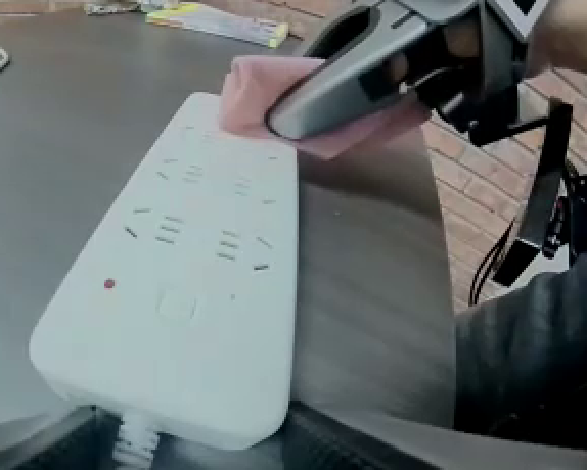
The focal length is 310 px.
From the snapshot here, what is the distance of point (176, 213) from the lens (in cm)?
12.4

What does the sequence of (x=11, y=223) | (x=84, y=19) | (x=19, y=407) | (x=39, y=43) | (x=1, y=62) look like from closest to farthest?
(x=19, y=407)
(x=11, y=223)
(x=1, y=62)
(x=39, y=43)
(x=84, y=19)

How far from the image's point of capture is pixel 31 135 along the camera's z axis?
173mm

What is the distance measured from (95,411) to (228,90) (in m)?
0.18

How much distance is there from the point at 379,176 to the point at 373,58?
131 millimetres

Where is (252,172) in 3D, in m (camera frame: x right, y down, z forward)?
(-0.021, -0.033, 0.165)

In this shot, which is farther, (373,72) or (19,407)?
(373,72)

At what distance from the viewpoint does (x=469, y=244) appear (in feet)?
2.84

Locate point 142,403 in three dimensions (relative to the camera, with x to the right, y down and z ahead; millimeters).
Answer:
(-41, 50, 74)

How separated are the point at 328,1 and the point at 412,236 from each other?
65.7 cm

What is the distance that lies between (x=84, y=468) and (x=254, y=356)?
0.208 feet

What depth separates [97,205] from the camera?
148mm

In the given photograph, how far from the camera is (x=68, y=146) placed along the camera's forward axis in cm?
17.7

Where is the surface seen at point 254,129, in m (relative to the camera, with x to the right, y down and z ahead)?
(-0.022, -0.066, 0.192)

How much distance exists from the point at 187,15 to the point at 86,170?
1.915ft

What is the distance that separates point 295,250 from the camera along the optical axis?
0.14 m

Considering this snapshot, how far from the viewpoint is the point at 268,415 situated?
0.289ft

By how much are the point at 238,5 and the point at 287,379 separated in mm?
839

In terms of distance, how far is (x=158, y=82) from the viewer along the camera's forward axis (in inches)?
11.50

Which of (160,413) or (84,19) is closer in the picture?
(160,413)

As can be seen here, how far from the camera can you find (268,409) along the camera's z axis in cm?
8.8

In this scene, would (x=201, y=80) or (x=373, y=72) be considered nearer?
(x=373, y=72)

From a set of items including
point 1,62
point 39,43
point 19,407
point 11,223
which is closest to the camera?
point 19,407
